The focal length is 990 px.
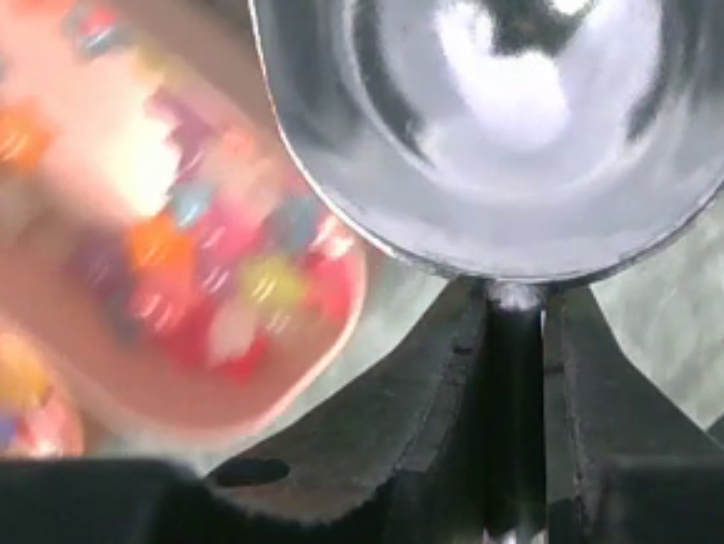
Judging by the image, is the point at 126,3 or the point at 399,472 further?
the point at 126,3

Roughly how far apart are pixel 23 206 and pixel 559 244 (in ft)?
0.77

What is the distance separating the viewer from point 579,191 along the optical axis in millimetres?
115

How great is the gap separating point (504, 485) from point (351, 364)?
21.1cm

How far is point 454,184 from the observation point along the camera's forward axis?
0.385 ft

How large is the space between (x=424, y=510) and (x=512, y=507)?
0.185ft

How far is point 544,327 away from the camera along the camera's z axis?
0.12 m

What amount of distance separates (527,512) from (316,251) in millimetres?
181

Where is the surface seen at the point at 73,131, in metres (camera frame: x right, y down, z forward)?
(-0.083, -0.042, 0.307)

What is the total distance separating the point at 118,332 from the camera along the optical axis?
31.9 centimetres

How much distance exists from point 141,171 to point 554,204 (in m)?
0.21

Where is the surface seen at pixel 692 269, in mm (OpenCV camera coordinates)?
(98, 0, 283)

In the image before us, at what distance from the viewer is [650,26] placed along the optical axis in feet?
0.35

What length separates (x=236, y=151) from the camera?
287mm

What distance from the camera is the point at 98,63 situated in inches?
11.58

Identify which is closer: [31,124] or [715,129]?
[715,129]

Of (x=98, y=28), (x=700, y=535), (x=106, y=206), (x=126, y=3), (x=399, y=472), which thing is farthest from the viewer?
(x=106, y=206)

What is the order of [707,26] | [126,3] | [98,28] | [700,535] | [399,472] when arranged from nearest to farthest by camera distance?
[700,535] → [399,472] → [707,26] → [126,3] → [98,28]

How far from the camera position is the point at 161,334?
12.64 inches

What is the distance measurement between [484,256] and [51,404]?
0.25 metres

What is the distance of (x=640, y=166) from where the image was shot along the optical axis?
113 millimetres

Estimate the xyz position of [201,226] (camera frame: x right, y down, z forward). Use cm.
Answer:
(-4.6, -1.4, 30.7)
